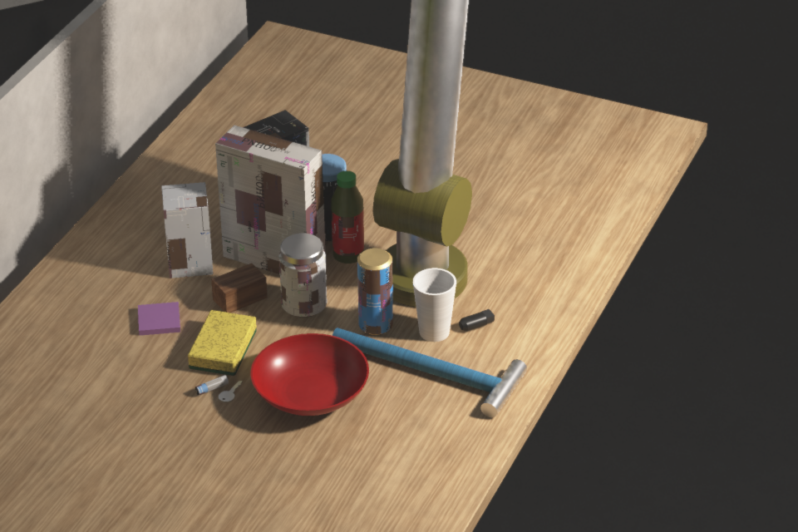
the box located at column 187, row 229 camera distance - 3.38 metres
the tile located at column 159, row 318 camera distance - 3.34 metres
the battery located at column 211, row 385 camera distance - 3.21 metres
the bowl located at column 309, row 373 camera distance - 3.24 metres
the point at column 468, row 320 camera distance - 3.32 metres
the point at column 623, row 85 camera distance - 5.43 metres
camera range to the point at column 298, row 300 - 3.33 metres
